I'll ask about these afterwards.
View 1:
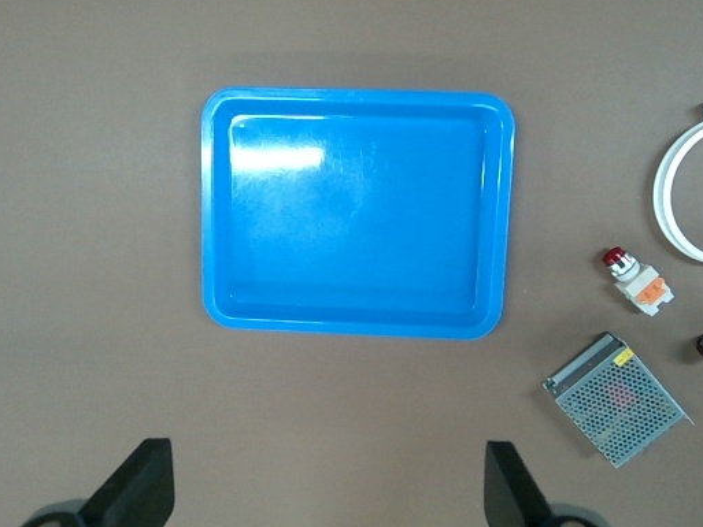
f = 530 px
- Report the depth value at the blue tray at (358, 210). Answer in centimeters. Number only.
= 60.4
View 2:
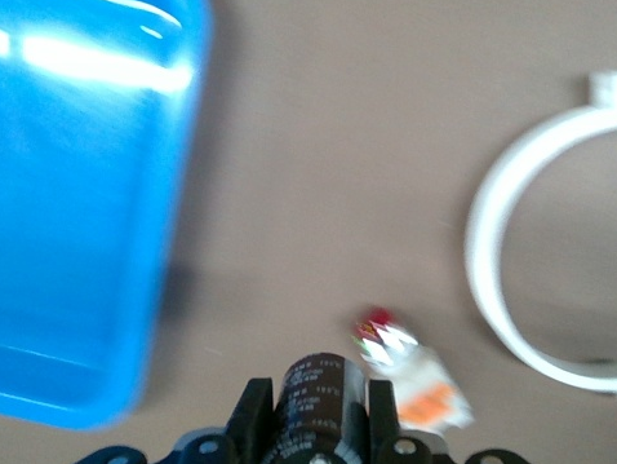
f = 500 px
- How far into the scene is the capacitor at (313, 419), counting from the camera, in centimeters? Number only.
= 13.7
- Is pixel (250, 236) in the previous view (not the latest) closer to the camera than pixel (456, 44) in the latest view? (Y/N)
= N.
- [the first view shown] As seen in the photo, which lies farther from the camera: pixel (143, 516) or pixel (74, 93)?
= pixel (74, 93)
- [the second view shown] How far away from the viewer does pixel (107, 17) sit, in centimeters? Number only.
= 27.9
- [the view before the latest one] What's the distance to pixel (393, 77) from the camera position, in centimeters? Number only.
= 58.2
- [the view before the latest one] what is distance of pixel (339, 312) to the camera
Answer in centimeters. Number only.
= 61.2
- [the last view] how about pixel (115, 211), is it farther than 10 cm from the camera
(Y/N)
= Y.
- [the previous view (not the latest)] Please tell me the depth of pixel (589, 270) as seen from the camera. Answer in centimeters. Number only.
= 59.7
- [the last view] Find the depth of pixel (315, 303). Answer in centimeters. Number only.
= 30.1
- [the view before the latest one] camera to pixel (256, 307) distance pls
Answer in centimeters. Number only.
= 61.9
